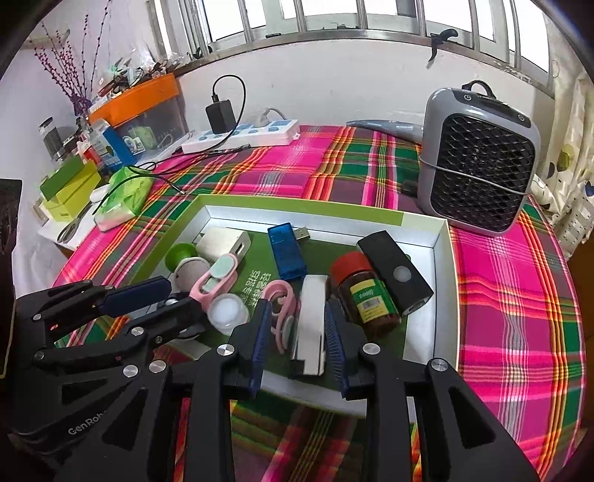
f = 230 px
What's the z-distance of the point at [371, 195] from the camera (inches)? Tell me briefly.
9.0 in from the camera.
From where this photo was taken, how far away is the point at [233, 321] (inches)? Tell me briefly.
Roughly 5.8 in from the viewpoint.
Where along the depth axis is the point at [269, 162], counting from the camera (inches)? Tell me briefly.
Its depth is about 12.8 in.
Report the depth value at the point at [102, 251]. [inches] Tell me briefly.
Looks like 10.0 in.
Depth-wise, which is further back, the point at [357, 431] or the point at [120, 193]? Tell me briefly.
It's the point at [120, 193].
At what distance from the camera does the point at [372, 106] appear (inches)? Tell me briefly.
It's about 17.3 in away.
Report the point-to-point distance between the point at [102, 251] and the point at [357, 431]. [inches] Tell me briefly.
I'd say 14.9 in.
